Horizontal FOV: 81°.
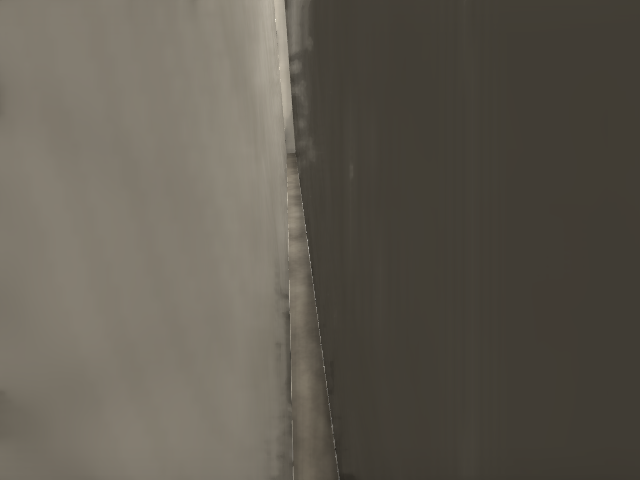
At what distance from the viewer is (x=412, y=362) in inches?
6.98

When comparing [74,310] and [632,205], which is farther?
[74,310]

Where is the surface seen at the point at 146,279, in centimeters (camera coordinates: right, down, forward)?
(-5.7, 1.3, 12.3)

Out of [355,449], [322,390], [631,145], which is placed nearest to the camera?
[631,145]

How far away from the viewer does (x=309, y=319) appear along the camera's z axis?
52.20 inches

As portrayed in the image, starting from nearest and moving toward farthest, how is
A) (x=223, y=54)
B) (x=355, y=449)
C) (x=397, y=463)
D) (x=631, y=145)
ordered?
(x=631, y=145)
(x=397, y=463)
(x=223, y=54)
(x=355, y=449)

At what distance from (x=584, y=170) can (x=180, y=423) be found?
152 millimetres

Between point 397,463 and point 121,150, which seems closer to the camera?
point 121,150

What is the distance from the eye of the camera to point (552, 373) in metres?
0.08

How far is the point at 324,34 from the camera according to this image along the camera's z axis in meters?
0.44

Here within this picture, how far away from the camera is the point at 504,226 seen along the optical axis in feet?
0.29

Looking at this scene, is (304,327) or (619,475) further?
(304,327)

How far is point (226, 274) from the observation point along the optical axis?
0.26 meters

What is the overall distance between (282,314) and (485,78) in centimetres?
84.7

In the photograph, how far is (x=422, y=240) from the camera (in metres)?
0.15

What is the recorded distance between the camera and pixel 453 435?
0.435ft

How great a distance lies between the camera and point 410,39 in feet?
0.48

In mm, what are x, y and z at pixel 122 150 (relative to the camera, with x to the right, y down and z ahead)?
(-60, -27, 113)

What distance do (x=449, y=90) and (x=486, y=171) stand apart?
3.3cm

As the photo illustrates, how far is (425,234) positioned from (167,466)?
0.12m

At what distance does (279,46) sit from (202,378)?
4.02m

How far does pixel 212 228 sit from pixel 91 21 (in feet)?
0.44

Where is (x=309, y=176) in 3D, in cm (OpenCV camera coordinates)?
(-3.1, -19.0, 112.2)
